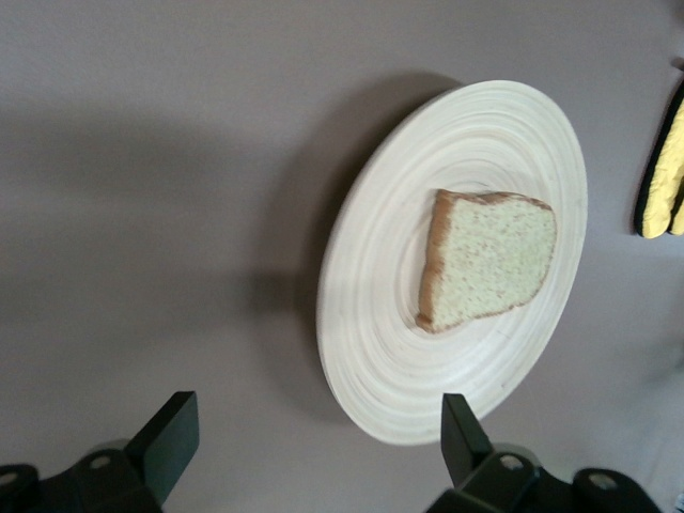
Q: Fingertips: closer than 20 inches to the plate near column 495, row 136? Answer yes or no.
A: Yes.
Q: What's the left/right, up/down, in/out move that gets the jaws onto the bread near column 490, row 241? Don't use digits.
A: Right by five inches, up by two inches and forward by eight inches.
